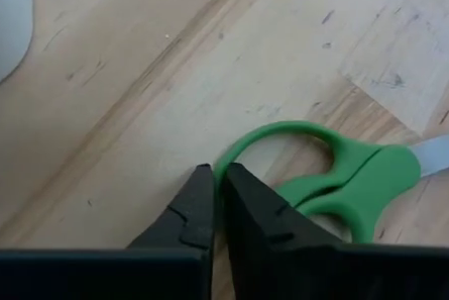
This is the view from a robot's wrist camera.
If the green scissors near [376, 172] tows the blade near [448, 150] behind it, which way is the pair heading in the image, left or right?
Left.
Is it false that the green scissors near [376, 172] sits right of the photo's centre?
No.
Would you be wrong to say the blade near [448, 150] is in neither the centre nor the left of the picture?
No.
